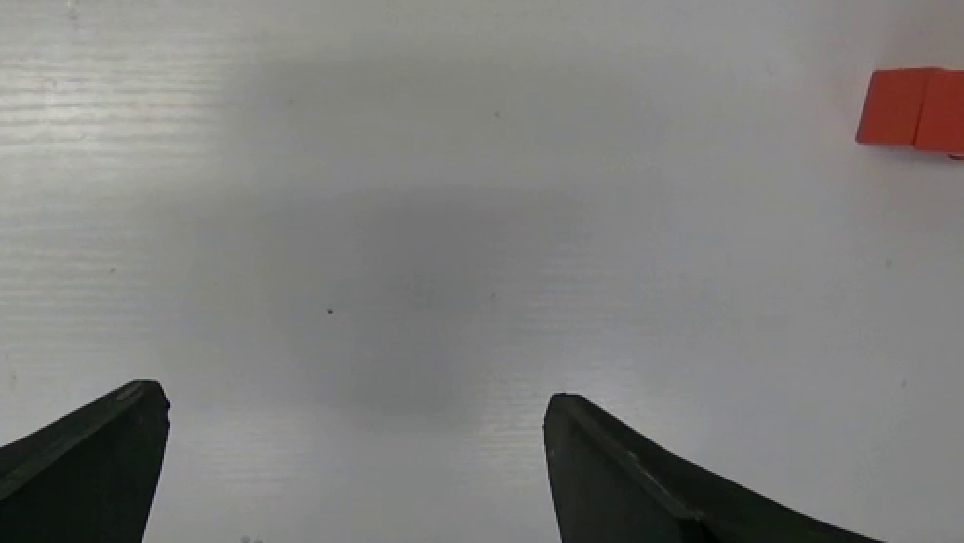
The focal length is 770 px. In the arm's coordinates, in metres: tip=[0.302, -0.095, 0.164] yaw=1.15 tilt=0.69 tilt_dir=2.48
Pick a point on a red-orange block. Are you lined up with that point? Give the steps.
Red-orange block: pixel (896, 90)
Where the gripper would land if it went straight down: (293, 277)
Gap right in the image: about 0.242 m
Gap up in the image: about 0.073 m
Image right, in the arm's axes = (cos(yaw), sin(yaw)) = (cos(1.15), sin(1.15)) = (0.408, 0.913)
Image up, in the arm's axes = (-sin(yaw), cos(yaw)) = (-0.913, 0.408)
Move = gap right * image right + gap up * image up = 0.242 * (0.408, 0.913) + 0.073 * (-0.913, 0.408) = (0.032, 0.251) m
Target = tip + move = (0.302, -0.095) + (0.032, 0.251) = (0.334, 0.156) m
Distance to move = sqrt(0.032^2 + 0.251^2) = 0.253 m
Lined up (within 0.02 m)? 0.253 >= 0.02, so no
